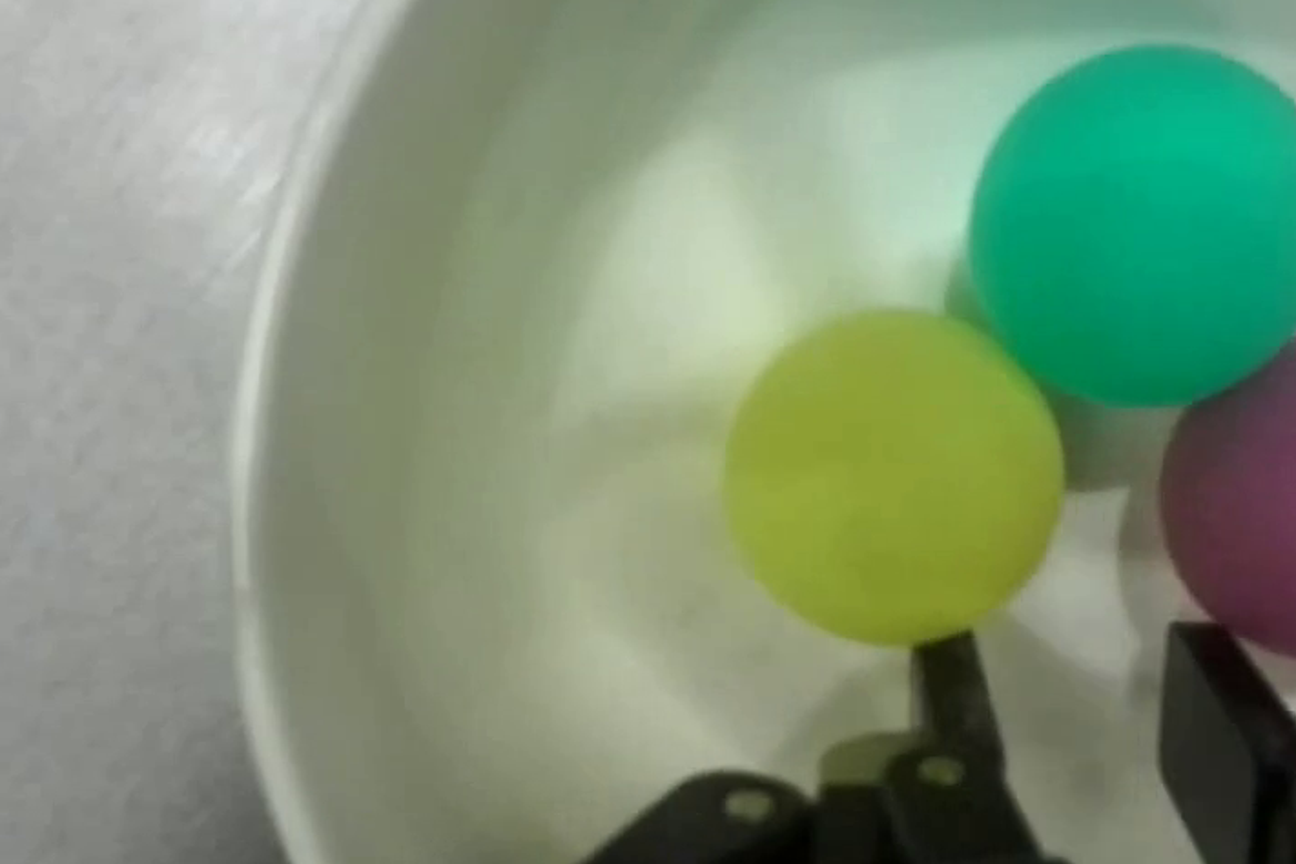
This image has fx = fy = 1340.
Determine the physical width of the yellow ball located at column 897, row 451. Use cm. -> About 3.7 cm.
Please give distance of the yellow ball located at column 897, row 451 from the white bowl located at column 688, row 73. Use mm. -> It's about 47 mm.
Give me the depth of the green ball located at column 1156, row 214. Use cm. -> Roughly 12.9 cm from the viewpoint.
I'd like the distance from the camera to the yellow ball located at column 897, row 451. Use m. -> It's roughly 0.148 m from the lens.
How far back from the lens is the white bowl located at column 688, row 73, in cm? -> That's 14.7 cm.
